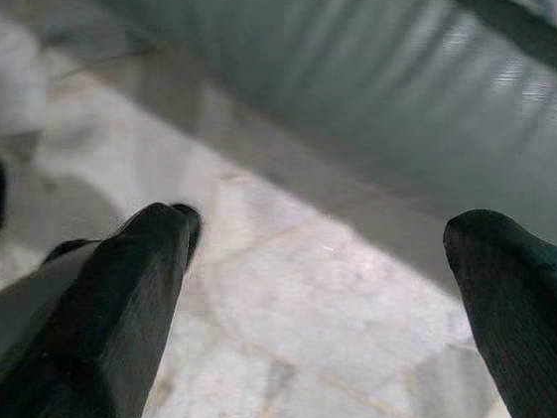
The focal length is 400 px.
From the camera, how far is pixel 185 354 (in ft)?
2.099

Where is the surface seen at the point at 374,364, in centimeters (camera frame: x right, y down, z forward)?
(15.9, 25.6, 66.5)

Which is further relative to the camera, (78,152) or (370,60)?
(78,152)

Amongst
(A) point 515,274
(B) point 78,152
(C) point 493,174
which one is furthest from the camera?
(B) point 78,152

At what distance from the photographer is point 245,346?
2.115ft

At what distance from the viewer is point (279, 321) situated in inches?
25.41

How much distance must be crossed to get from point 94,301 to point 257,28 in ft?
0.539

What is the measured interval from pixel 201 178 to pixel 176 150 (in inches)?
2.25

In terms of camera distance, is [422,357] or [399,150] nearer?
[399,150]

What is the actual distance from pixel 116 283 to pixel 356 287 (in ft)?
2.018

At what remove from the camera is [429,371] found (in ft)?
2.218

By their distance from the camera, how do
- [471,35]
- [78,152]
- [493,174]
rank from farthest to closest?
[78,152] > [493,174] > [471,35]

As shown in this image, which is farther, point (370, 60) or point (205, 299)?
point (205, 299)

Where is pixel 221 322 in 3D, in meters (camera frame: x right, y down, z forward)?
(-0.089, 0.178, 0.640)

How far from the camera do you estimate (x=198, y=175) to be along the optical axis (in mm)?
623

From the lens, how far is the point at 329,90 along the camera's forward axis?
0.202 m

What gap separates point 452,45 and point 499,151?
6.1 cm

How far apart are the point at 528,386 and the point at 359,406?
0.674 m

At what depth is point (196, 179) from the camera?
2.046 feet

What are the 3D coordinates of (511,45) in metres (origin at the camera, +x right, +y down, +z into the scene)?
(0.102, -0.072, 0.170)

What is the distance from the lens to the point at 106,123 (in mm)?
610

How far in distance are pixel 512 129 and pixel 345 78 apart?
85 mm

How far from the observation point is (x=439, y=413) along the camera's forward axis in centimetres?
68.5
